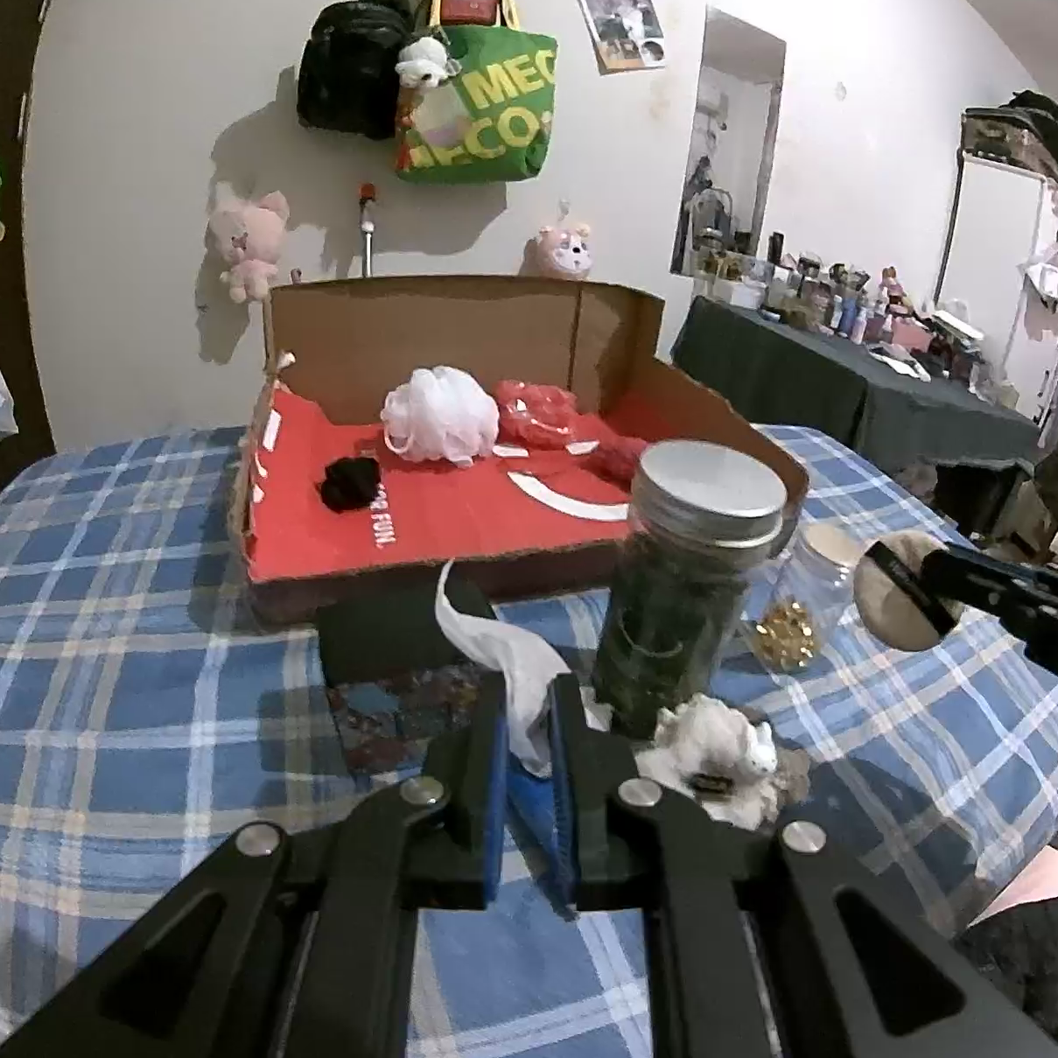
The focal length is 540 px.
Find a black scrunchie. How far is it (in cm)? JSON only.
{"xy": [351, 481], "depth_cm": 34.6}
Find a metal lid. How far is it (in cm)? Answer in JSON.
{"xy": [709, 486], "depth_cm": 17.9}
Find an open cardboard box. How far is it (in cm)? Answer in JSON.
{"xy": [438, 332], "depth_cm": 44.9}
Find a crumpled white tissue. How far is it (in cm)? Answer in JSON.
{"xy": [508, 656], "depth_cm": 13.8}
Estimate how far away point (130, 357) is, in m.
1.028
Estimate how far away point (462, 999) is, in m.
0.136
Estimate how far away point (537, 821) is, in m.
0.188
